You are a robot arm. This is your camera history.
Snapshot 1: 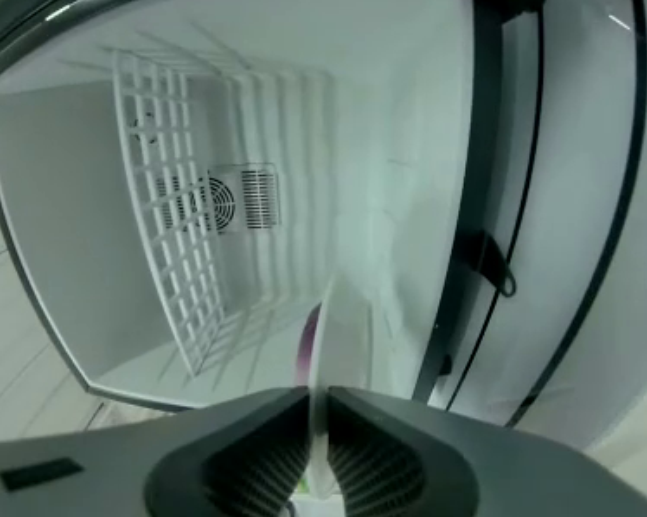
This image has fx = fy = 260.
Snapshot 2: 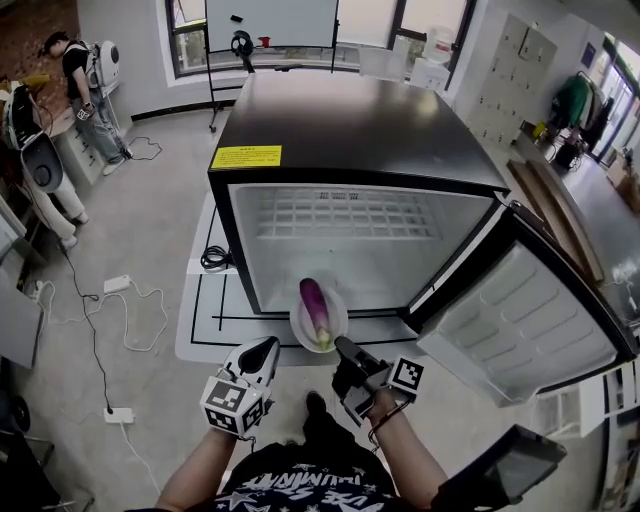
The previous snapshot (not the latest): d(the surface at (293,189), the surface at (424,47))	252 millimeters
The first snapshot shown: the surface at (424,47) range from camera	165 millimeters
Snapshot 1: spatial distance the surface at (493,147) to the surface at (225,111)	333 millimeters
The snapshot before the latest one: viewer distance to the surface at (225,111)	326 millimeters
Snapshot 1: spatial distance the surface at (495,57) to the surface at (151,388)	466 millimeters
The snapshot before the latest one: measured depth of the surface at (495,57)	122 millimeters
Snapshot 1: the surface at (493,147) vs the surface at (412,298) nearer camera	the surface at (493,147)
